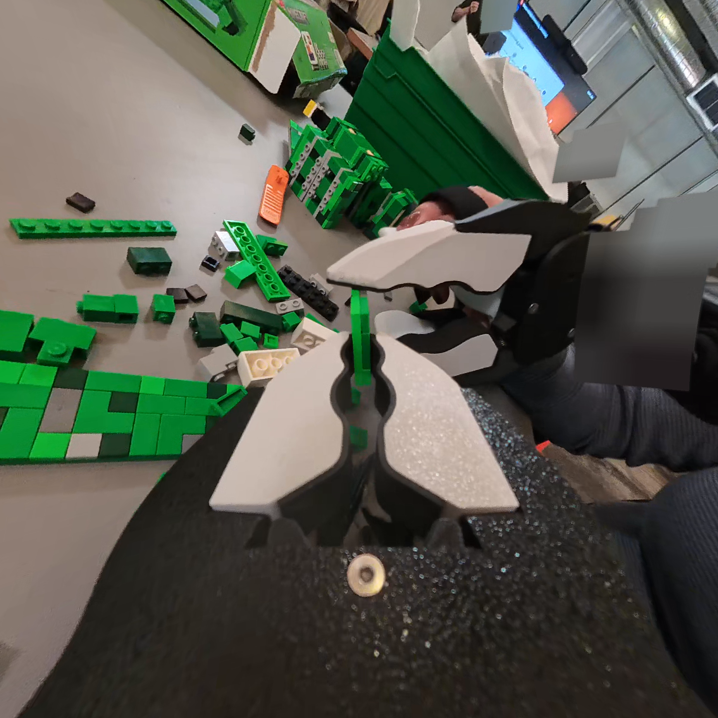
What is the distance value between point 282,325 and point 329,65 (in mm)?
463

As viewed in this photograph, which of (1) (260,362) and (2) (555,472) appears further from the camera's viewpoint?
(1) (260,362)

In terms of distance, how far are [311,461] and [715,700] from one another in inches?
12.39

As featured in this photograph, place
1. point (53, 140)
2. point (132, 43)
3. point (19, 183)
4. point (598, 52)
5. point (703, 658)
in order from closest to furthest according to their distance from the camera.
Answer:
point (19, 183)
point (53, 140)
point (703, 658)
point (132, 43)
point (598, 52)

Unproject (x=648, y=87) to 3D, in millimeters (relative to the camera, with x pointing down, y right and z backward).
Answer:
(-3707, 3960, -4206)

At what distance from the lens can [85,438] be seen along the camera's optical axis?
0.105 metres

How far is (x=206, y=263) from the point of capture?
17.8cm

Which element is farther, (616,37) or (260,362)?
(616,37)

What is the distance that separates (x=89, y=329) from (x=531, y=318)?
20.0 cm

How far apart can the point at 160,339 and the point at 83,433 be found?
0.051 m

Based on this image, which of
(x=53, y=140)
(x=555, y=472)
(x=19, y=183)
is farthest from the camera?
(x=53, y=140)

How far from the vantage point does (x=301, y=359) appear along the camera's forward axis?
4.24 inches

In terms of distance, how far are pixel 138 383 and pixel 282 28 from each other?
401 mm

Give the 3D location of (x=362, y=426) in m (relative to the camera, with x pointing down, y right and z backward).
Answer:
(0.040, 0.002, -0.186)

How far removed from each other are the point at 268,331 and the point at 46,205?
0.370 ft

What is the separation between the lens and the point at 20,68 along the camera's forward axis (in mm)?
178

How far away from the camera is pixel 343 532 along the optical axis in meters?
0.145

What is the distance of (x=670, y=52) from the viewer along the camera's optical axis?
3.724 metres

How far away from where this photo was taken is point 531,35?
400.1cm

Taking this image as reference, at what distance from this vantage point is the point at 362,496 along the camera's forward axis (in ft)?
0.530

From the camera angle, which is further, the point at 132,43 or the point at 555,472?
the point at 132,43

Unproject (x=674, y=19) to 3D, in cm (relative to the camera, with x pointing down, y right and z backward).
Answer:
(-394.8, 368.5, -357.7)

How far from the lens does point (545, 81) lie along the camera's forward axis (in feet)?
13.892
